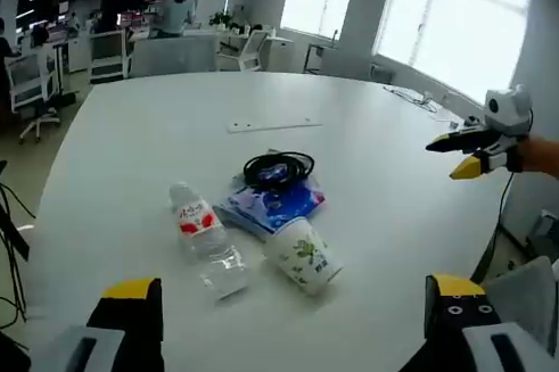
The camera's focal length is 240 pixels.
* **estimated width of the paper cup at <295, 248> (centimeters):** 6.0
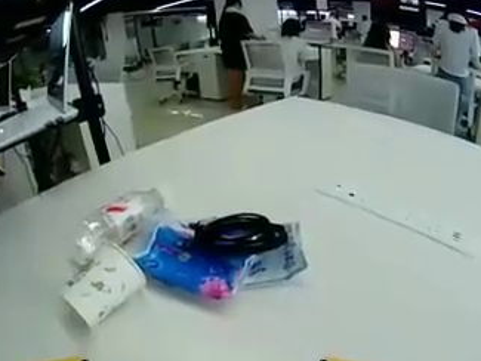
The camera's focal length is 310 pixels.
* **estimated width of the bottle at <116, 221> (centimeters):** 5.8
